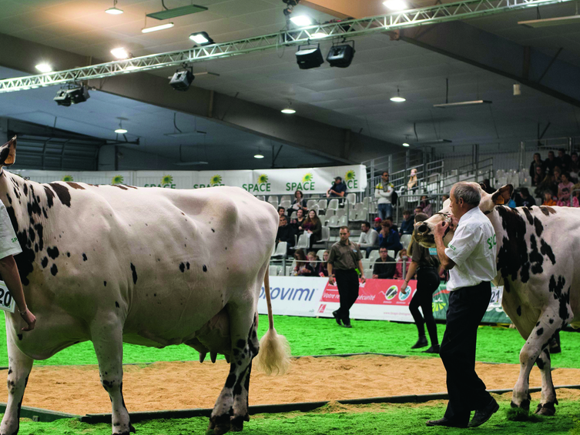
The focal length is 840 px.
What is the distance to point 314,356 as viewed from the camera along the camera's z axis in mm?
12211

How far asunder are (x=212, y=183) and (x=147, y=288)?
25.9m

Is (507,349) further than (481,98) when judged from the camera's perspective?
No

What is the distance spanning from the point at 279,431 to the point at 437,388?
299 cm

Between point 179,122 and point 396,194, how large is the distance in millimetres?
12685

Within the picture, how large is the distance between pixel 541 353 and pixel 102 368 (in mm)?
3876

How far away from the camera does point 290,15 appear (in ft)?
67.1

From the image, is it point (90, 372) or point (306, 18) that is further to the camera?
point (306, 18)

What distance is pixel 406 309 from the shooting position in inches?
770

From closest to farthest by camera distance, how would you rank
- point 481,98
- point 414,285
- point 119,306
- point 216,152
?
point 119,306 < point 414,285 < point 481,98 < point 216,152

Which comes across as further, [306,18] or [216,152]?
[216,152]

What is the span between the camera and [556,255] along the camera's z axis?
765 cm

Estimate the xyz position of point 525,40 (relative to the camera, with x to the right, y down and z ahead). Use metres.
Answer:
(6.50, -4.89, 23.72)

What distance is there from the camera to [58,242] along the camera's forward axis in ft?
19.0

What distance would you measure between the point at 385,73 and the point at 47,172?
1546 cm

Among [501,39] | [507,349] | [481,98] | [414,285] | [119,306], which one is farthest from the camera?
[481,98]

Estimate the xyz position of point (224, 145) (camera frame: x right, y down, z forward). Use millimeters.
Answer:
(-3228, -3561, 41621)

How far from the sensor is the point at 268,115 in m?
34.2

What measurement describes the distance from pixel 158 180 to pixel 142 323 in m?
28.7

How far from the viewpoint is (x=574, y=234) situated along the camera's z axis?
7.87m

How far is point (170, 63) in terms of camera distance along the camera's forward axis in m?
24.3

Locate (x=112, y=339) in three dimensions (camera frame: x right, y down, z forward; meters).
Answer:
(-1.24, 0.85, 5.83)

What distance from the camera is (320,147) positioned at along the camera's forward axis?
3635 cm
